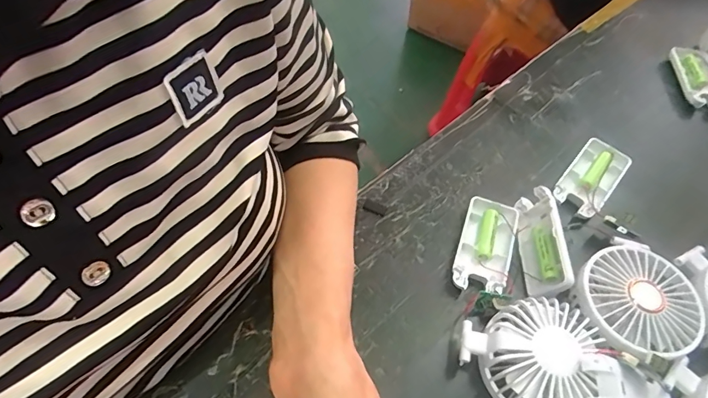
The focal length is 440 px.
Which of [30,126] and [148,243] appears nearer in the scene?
[30,126]

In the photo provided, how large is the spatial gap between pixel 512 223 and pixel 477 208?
34 mm

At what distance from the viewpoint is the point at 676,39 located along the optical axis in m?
0.586

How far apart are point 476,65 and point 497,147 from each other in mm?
775

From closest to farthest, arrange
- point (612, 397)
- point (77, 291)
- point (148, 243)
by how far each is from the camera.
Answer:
point (77, 291) < point (148, 243) < point (612, 397)

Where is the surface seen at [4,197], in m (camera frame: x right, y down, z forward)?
(-0.138, -0.001, 0.172)

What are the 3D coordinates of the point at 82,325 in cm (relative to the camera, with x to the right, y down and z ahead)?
(-13.1, 6.1, 21.0)

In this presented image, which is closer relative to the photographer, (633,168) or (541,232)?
(541,232)

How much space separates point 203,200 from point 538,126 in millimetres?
378

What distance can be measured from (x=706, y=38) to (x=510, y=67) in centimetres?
56.8

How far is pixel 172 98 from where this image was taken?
0.654ft

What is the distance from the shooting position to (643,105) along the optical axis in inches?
20.26

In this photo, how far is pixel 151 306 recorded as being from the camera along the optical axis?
0.748 feet

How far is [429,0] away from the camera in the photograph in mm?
1720

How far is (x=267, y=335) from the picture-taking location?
345mm

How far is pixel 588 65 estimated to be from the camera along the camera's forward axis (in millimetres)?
561

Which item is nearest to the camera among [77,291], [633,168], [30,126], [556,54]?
[30,126]

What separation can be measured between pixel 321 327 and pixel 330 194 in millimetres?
111

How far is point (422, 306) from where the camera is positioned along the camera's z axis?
35.9cm

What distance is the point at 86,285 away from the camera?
199mm

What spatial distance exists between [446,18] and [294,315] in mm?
1645

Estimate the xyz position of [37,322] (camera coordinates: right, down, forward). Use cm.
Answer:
(-14.1, 5.5, 19.5)
